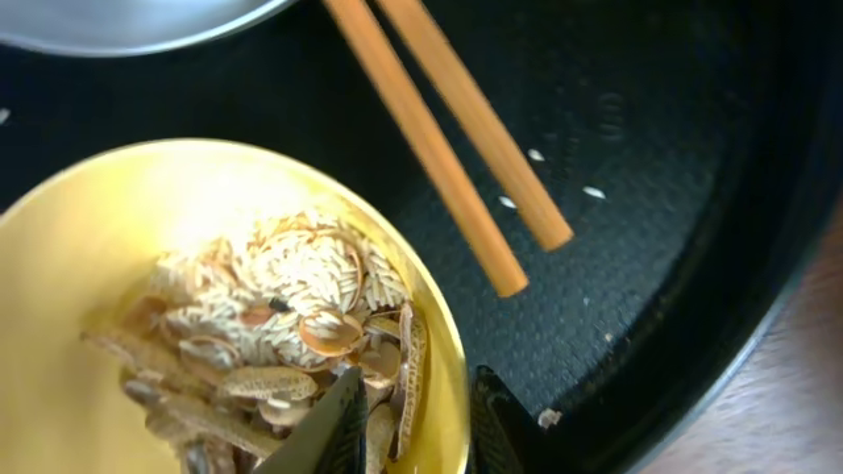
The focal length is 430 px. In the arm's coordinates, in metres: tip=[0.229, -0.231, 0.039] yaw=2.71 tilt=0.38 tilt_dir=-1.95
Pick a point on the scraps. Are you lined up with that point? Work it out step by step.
Scraps: at (291, 303)
Where the gripper would land: (419, 360)
Offset right in the picture ≈ -0.038 m
Offset up in the picture ≈ 0.012 m
Picture right, in the arm's axes = (cos(yaw), sin(yaw)) = (cos(2.71), sin(2.71)) = (-0.908, 0.418)
Picture up, in the arm's axes = (-sin(yaw), cos(yaw)) = (-0.418, -0.908)
Move = offset right × picture right + offset up × picture up = -0.038 × (-0.908, 0.418) + 0.012 × (-0.418, -0.908) = (0.029, -0.027) m
Target = tip + move = (0.229, -0.231) + (0.029, -0.027) = (0.258, -0.258) m
Distance to move = √(0.029² + (-0.027)²) = 0.040 m
Lined up (within 0.02 m)? 0.040 ≥ 0.02, so no
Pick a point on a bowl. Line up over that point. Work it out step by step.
Bowl: at (160, 210)
Where the gripper would land: (419, 360)
Offset right in the picture ≈ -0.072 m
Offset up in the picture ≈ 0.039 m
Picture right, in the arm's axes = (cos(yaw), sin(yaw)) = (cos(2.71), sin(2.71)) = (-0.908, 0.418)
Picture up, in the arm's axes = (-sin(yaw), cos(yaw)) = (-0.418, -0.908)
Move = offset right × picture right + offset up × picture up = -0.072 × (-0.908, 0.418) + 0.039 × (-0.418, -0.908) = (0.049, -0.066) m
Target = tip + move = (0.229, -0.231) + (0.049, -0.066) = (0.278, -0.297) m
Distance to move = √(0.049² + (-0.066)²) = 0.082 m
Lined up before the move (within 0.02 m)? 0.082 ≥ 0.02, so no
